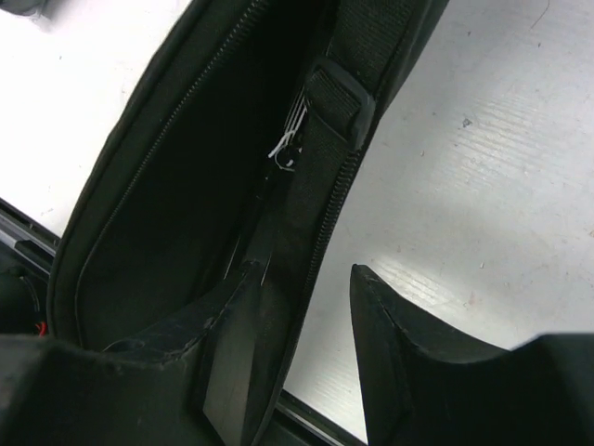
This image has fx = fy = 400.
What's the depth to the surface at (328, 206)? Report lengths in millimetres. The depth is 142 millimetres.
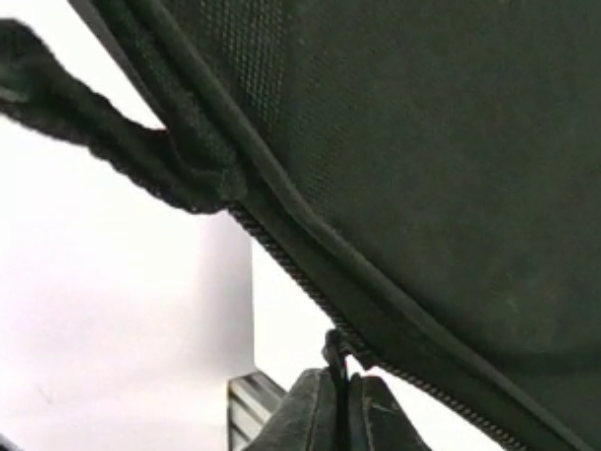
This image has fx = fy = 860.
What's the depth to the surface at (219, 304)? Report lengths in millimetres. The depth is 700 millimetres.
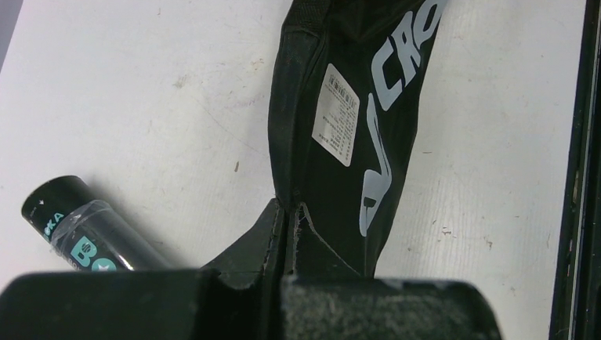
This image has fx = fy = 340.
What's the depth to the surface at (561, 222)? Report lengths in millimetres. The depth is 341 millimetres.
